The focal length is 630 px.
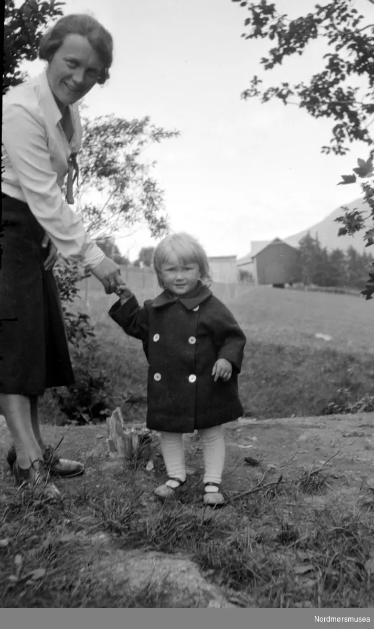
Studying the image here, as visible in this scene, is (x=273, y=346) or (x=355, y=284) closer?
(x=355, y=284)

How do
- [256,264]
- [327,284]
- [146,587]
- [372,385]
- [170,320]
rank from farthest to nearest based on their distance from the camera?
[372,385], [327,284], [256,264], [170,320], [146,587]

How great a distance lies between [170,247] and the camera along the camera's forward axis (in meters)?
2.87

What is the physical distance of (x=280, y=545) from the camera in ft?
7.94

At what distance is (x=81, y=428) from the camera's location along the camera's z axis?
4.26 m

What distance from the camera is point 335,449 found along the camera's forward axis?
12.5 feet

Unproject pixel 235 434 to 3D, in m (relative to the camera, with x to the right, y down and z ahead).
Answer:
(0.32, 0.80, 4.18)

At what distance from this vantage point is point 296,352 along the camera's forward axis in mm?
7102

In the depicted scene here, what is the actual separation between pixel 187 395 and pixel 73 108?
1.44 m

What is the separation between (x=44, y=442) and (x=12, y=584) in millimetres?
1551

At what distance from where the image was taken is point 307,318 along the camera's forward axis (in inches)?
252

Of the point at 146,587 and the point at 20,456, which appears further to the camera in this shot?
the point at 20,456

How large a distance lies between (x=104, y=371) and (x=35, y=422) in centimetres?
295

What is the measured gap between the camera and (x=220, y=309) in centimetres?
288

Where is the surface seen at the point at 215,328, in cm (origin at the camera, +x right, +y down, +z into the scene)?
(13, 7, 285)

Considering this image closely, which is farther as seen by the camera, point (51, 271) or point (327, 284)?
point (327, 284)

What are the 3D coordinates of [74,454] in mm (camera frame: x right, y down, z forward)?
(-627, 780, 3482)

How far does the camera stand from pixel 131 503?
2.64 meters

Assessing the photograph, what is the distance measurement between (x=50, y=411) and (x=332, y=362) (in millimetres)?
3224

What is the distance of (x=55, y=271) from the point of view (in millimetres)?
5605

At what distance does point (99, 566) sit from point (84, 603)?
0.79ft

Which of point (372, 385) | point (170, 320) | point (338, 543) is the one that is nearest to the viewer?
point (338, 543)

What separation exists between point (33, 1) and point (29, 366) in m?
1.76
